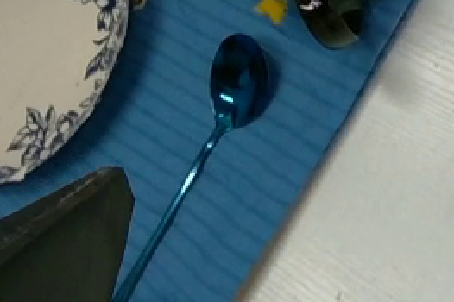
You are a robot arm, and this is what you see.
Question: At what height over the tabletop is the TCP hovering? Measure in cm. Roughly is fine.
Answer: 19

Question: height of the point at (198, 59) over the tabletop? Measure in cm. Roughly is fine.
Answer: 0

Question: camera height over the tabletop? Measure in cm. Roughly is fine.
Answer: 33

